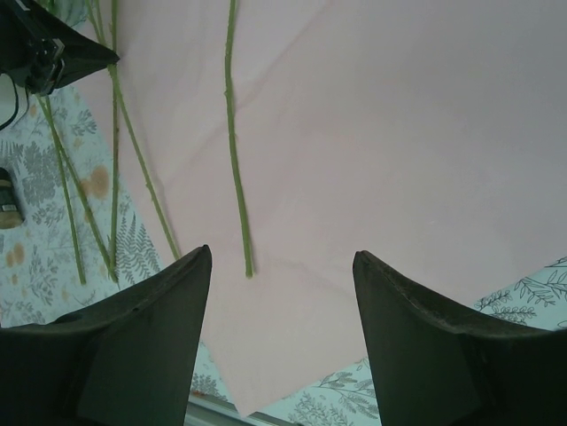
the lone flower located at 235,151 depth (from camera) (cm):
35.0
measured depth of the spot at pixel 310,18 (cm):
30.0
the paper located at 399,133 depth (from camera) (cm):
26.8
